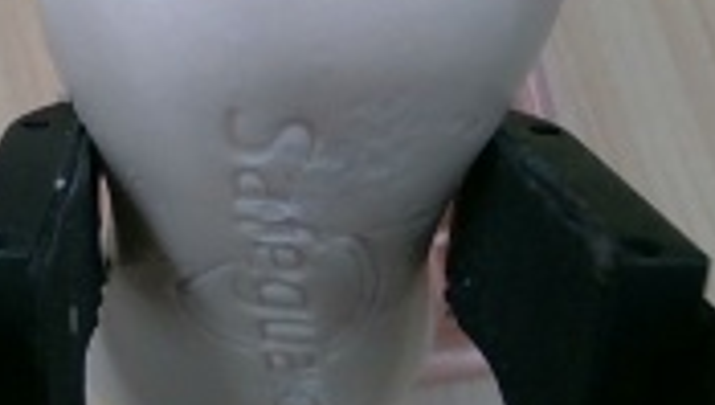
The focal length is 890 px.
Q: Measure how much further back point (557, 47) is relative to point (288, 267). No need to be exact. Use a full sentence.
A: With point (288, 267) set to zero depth, point (557, 47) sits at 141 mm.
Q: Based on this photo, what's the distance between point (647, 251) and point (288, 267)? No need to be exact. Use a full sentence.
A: Point (288, 267) lies at a distance from point (647, 251) of about 30 mm.
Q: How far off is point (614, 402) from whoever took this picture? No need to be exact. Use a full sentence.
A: Looking through the camera, point (614, 402) is about 76 mm away.
